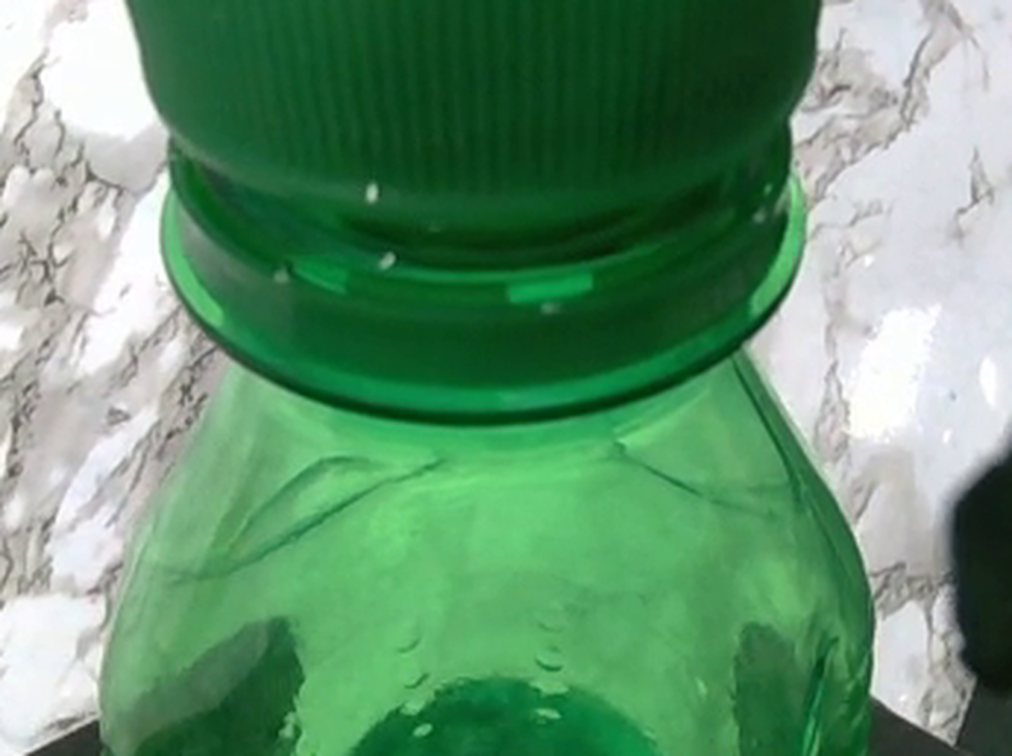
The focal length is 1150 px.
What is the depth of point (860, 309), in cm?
38.1
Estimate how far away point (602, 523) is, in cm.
7.8
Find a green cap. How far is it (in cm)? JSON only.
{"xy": [456, 7], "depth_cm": 5.5}
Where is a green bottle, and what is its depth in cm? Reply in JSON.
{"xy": [488, 678], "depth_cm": 7.9}
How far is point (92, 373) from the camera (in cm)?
34.7
